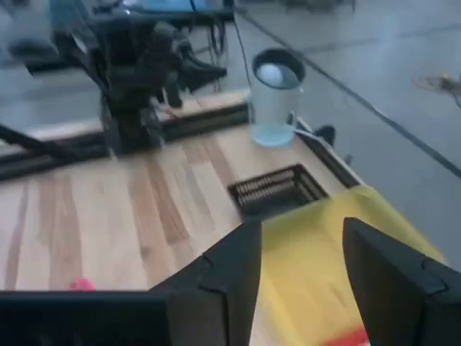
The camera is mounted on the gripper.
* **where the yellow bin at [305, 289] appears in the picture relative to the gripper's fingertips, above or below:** below
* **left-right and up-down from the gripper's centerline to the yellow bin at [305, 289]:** right 1.4 inches, down 10.8 inches
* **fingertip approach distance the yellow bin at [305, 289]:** 11.3 inches
